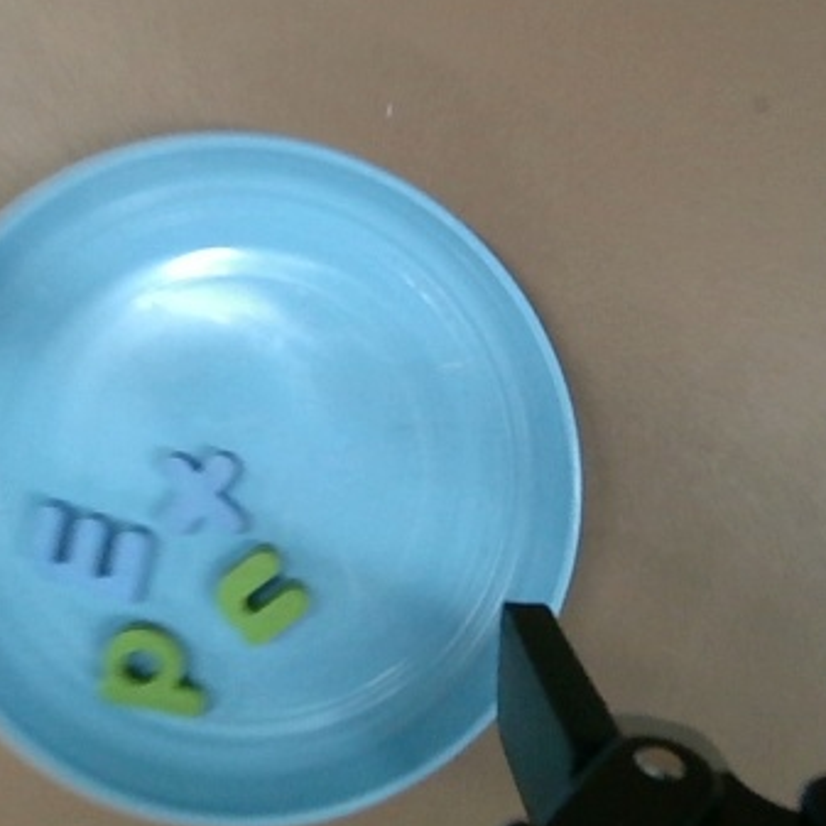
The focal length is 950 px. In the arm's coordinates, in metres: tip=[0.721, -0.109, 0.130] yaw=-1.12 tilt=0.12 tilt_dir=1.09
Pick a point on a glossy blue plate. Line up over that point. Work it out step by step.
Glossy blue plate: pixel (234, 457)
Going straight down, the gripper lands at: (273, 500)
Gap right in the image ≈ -0.012 m
Gap up in the image ≈ 0.014 m
Image right, in the arm's axes = (cos(yaw), sin(yaw)) = (cos(-1.12), sin(-1.12)) = (0.436, -0.900)
Image up, in the arm's axes = (-sin(yaw), cos(yaw)) = (0.900, 0.436)
Move = gap right × image right + gap up × image up = -0.012 × (0.436, -0.900) + 0.014 × (0.900, 0.436) = (0.007, 0.017) m
Target = tip + move = (0.721, -0.109) + (0.007, 0.017) = (0.728, -0.092) m
Distance to move = √(0.007² + 0.017²) = 0.018 m
Lined up before moving (within 0.02 m)? 0.018 < 0.02, so yes
